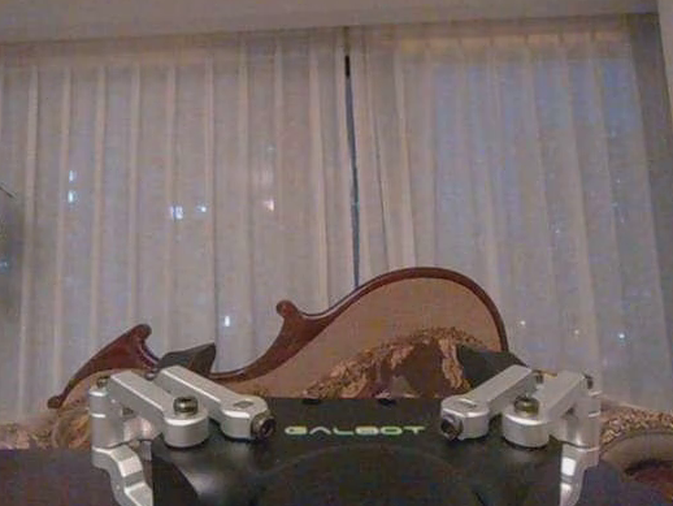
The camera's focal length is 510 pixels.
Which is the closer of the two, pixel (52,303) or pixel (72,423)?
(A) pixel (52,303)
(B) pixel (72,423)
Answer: B
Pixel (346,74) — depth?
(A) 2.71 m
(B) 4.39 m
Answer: A
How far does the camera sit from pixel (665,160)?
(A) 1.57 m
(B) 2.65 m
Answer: B
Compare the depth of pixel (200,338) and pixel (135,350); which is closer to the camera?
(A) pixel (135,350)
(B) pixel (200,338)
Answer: A
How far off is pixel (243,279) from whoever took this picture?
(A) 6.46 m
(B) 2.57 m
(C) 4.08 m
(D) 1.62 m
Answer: B
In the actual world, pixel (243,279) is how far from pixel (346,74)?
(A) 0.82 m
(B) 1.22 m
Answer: B
